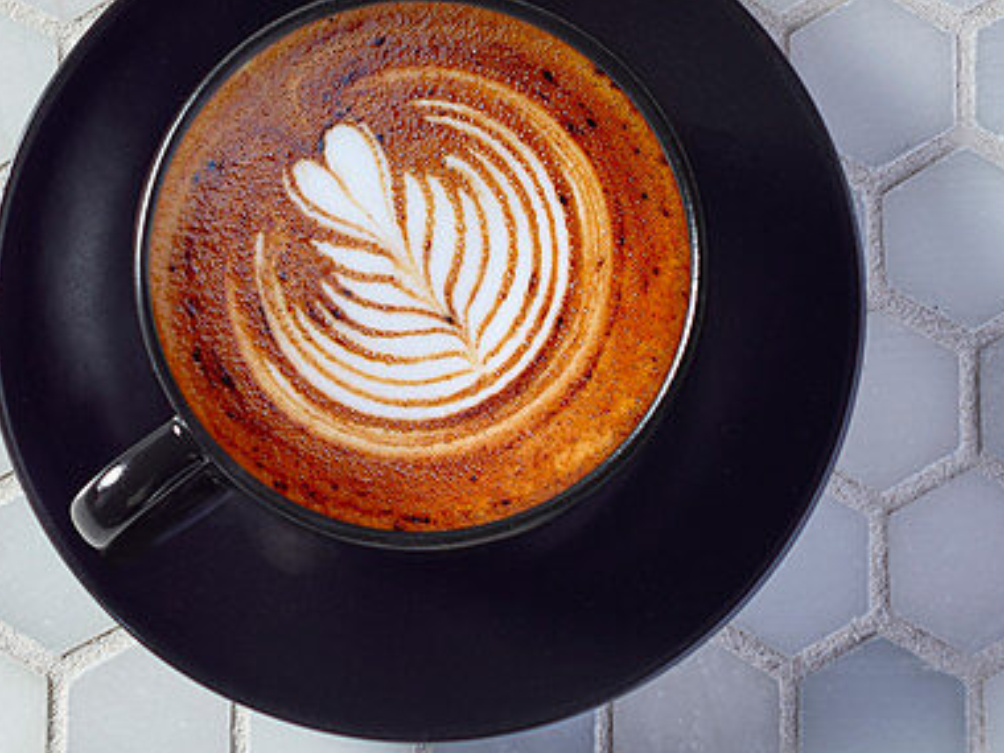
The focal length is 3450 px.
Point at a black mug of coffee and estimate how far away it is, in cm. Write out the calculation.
Pixel: (408, 276)
Edge pixels: (77, 532), (640, 91)
Size in the image = √((640 - 77)² + (532 - 91)²) = 715 px
True size ≈ 12.3 cm
Depth = focal length × true size / size in the image = 3450 × 12.3 / 715 = 59.3 cm
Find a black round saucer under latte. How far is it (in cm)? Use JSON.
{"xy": [511, 585], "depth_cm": 60.5}
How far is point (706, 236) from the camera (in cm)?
60.2
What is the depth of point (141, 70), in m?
0.617
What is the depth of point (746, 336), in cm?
60.4
